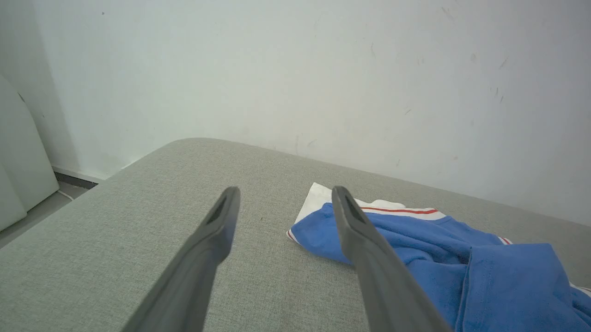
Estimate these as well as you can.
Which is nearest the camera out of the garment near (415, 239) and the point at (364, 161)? In this photo, of the garment near (415, 239) and the point at (364, 161), the one closer to the camera is the garment near (415, 239).
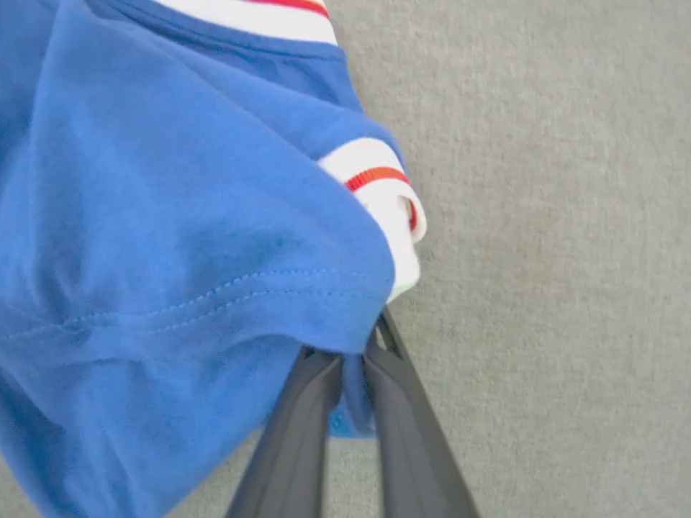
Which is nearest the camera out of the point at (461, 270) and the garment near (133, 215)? In this photo, of the point at (461, 270) and the garment near (133, 215), the one closer to the camera is the garment near (133, 215).
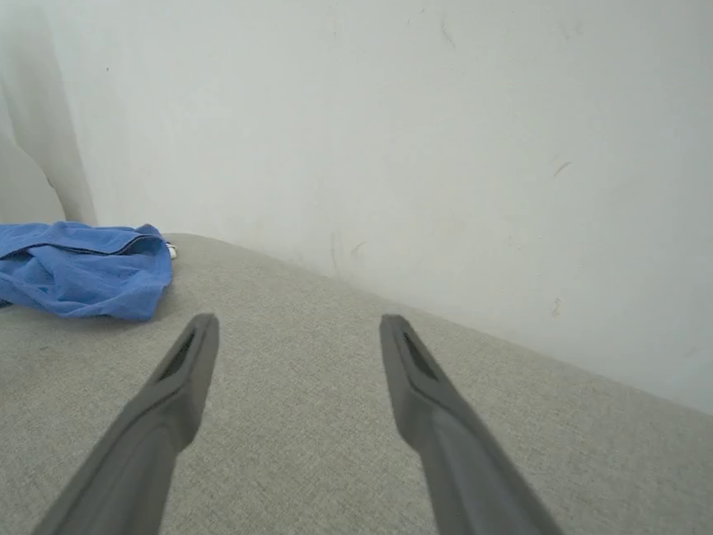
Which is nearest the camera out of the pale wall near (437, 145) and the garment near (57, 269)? In this photo, of the pale wall near (437, 145) and the garment near (57, 269), the one closer to the camera is the garment.
